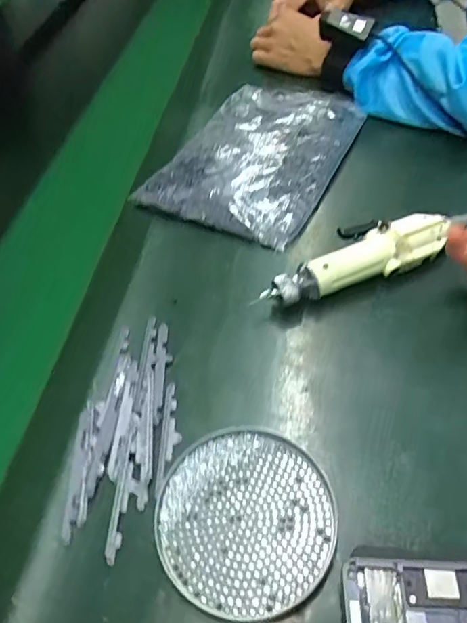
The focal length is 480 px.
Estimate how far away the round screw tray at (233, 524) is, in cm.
31.4
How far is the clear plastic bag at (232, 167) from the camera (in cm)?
56.2
